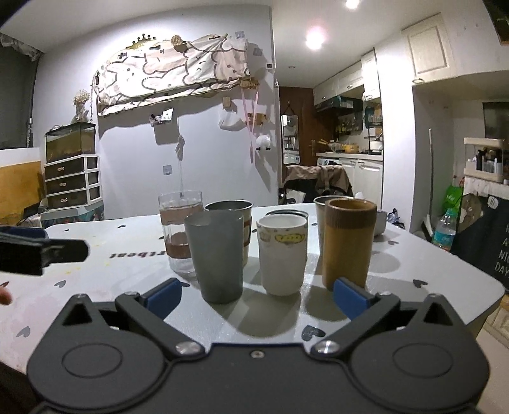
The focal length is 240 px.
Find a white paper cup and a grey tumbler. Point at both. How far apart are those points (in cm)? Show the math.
White paper cup: at (282, 254), depth ≈ 28.3 cm
Grey tumbler: at (217, 256), depth ≈ 28.1 cm
Difference across the image ≈ 7.7 cm
Depth difference = 28.3 - 28.1 = 0.2 cm
Straight-line distance = sqrt(difference across the image^2 + depth difference^2) = sqrt(7.7^2 + 0.2^2) = 7.7 cm
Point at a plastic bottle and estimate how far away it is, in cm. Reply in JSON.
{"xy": [445, 229], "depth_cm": 125.7}
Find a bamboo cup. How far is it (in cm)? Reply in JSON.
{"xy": [348, 244], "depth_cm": 28.3}
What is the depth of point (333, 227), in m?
0.289
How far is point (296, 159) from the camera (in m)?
3.447
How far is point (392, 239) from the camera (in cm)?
47.9
